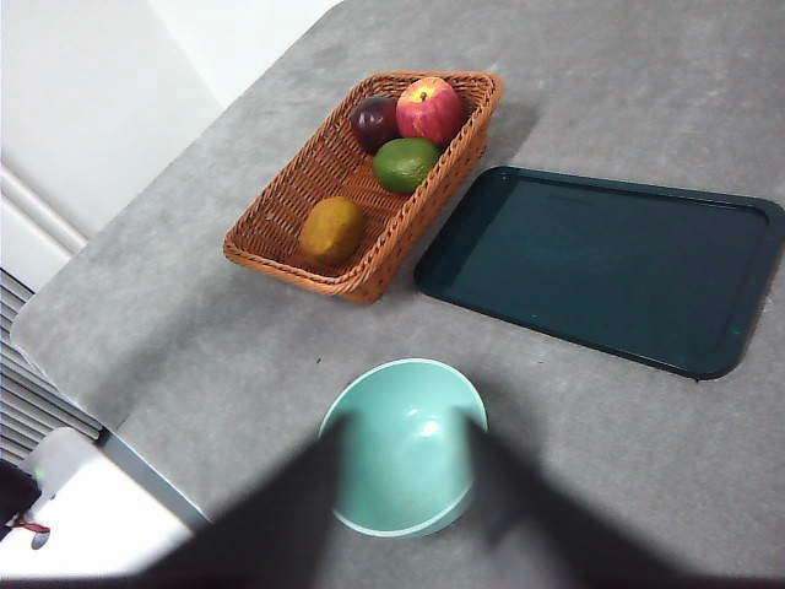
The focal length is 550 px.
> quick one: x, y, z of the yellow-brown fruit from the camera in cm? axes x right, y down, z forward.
(-6.7, -6.2, 53.1)
